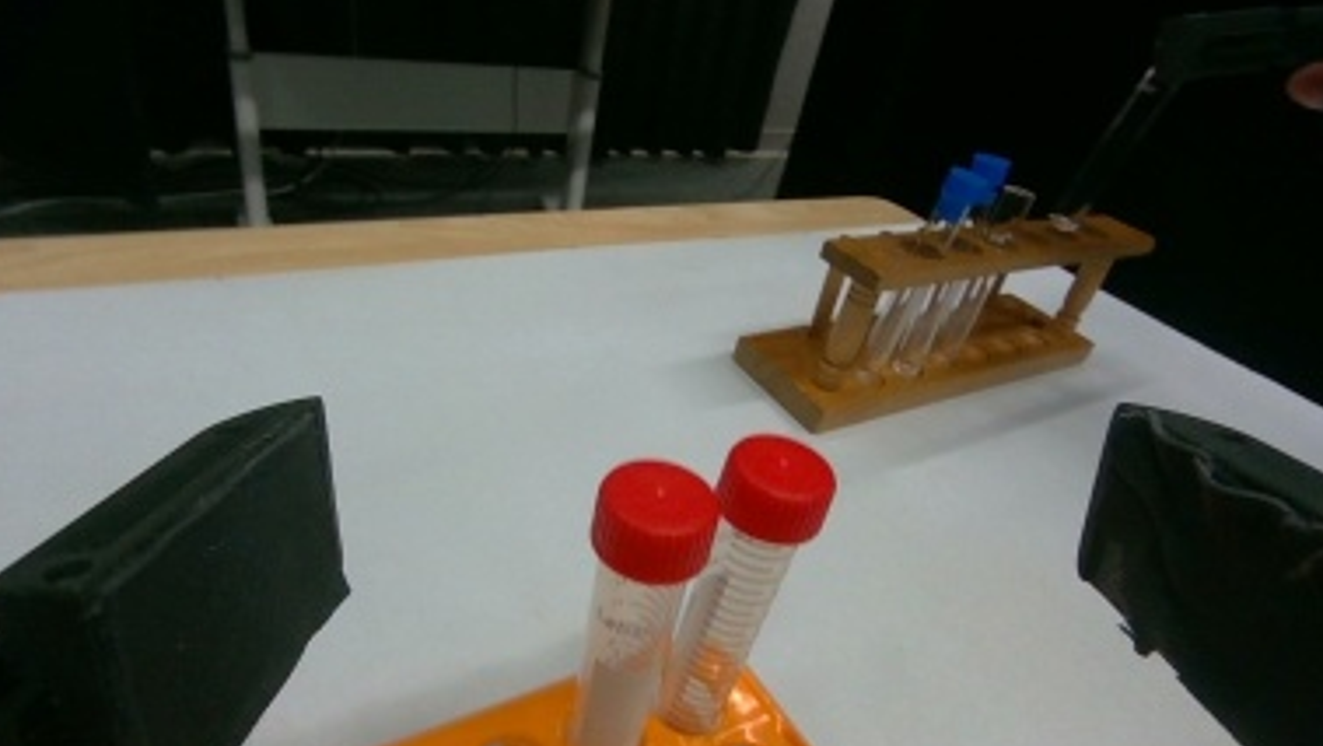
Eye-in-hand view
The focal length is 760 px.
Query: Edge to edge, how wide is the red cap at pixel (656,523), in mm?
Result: Roughly 19 millimeters
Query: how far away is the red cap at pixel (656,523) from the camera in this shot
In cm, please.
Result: Roughly 12.0 centimeters
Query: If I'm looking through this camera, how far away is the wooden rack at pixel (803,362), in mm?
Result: Roughly 384 millimeters
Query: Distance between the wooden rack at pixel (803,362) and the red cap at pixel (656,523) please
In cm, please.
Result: Roughly 27.9 centimeters
